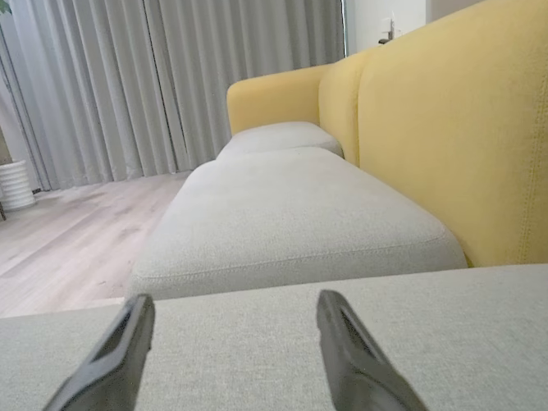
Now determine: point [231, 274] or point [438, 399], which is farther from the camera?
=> The more distant is point [231, 274].
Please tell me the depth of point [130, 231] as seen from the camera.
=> Approximately 2.08m.
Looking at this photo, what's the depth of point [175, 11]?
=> I'd say 3.50m.
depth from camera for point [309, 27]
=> Its depth is about 3.54m.
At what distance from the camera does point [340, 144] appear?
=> About 1.90m.
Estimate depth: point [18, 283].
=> Somewhere near 1.56m.
